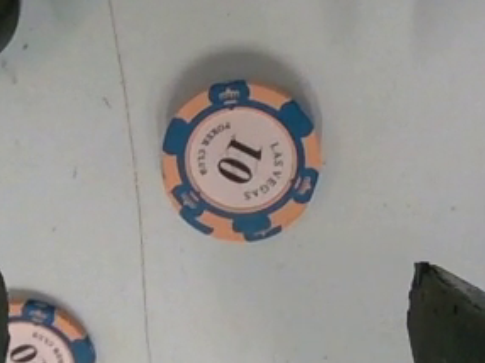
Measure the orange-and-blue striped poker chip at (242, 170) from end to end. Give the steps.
Real size ≈ 4.2 cm
Opposite edges: (242, 80), (242, 240)
Size in the image = 240 − 80 = 160 px
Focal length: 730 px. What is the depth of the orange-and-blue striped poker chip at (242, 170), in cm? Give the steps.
Distance = focal length × real size / size in the image = 730 × 4.2 / 160 = 19.2 cm
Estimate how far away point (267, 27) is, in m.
0.177
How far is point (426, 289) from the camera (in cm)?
13.8
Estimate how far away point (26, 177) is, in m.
0.198
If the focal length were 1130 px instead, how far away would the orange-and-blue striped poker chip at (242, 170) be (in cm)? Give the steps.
Distance = focal length × real size / size in the image = 1130 × 4.2 / 160 = 29.7 cm
